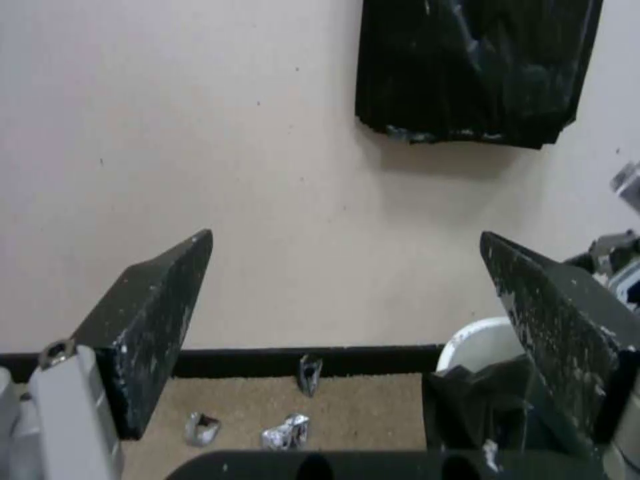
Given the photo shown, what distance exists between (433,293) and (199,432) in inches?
19.46

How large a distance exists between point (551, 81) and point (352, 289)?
0.41 meters

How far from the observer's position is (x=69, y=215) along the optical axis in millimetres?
566

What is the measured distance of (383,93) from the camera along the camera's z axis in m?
0.49

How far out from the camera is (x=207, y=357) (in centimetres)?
68.1

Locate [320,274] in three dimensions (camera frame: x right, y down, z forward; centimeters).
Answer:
(0.0, 4.7, 63.6)

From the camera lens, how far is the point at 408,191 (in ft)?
1.93

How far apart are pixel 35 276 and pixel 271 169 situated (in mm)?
474

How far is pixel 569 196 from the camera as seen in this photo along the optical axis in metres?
0.60

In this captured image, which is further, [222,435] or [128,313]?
[222,435]

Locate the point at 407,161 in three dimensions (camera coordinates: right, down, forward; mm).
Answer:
(150, -105, 568)

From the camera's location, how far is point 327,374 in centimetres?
70.7

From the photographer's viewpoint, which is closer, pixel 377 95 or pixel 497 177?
pixel 377 95

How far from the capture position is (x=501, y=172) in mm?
583

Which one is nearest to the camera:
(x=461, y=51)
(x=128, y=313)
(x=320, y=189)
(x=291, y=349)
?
(x=128, y=313)

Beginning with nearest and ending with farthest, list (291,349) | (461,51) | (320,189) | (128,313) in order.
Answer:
(128,313) → (461,51) → (320,189) → (291,349)

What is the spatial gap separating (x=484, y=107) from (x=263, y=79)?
335 millimetres

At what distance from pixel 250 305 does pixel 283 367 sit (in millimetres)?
131

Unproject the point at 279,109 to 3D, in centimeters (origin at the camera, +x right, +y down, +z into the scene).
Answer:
(-6.7, -16.1, 52.5)

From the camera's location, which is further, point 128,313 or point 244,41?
point 244,41

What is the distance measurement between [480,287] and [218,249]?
52.4 cm

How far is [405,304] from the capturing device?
2.210ft

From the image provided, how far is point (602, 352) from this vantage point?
0.237ft
